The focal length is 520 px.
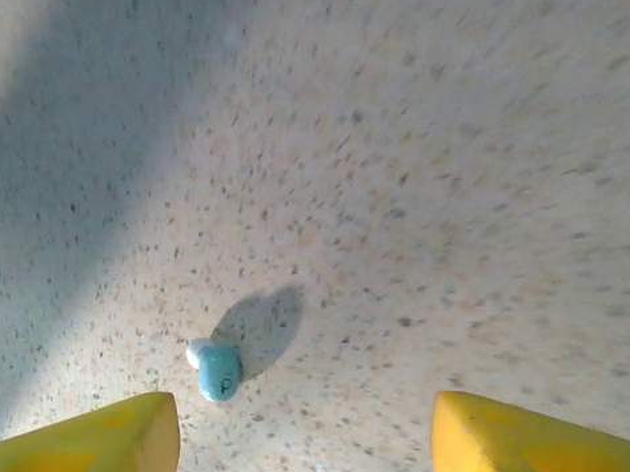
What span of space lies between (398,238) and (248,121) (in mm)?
80

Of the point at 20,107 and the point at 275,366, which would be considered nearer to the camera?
the point at 275,366

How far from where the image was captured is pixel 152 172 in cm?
23.4

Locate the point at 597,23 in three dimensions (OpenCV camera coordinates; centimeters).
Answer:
(8.4, -6.3, 15.5)

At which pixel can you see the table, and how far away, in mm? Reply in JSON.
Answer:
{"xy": [468, 168], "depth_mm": 170}

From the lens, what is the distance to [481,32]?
0.17 metres

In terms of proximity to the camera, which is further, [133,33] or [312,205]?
[133,33]

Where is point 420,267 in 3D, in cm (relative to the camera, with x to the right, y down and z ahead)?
(3.5, 1.1, 17.5)

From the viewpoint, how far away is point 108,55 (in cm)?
25.3

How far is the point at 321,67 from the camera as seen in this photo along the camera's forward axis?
0.20m

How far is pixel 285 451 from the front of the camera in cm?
19.4

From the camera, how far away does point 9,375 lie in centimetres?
27.2

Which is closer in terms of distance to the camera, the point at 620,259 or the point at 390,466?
the point at 620,259

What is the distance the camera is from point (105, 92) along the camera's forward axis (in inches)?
9.91

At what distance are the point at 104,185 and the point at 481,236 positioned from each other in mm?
176

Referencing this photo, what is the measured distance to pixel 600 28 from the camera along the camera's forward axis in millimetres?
155

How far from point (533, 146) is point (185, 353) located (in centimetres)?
15.5

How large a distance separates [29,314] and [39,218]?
0.166ft
